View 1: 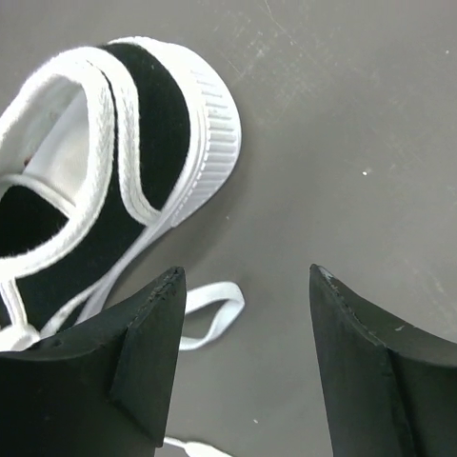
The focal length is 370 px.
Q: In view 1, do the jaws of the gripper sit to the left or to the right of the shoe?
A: right
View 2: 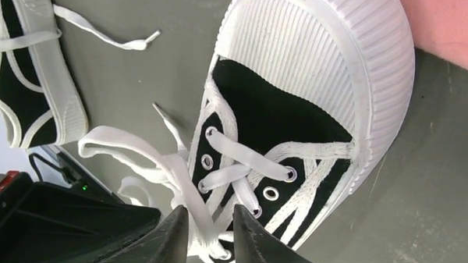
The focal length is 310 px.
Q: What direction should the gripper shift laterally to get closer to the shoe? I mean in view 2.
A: right
